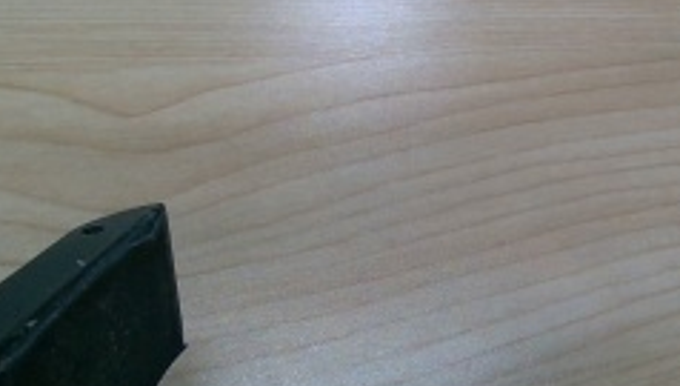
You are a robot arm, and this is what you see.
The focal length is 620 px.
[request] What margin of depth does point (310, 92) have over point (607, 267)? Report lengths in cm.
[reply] 2.3
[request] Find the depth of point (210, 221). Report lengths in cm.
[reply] 12.7
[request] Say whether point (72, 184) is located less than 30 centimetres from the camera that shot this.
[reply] yes
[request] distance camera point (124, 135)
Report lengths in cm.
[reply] 13.8
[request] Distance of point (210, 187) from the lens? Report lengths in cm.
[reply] 13.2
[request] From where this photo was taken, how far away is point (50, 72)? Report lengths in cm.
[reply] 14.7
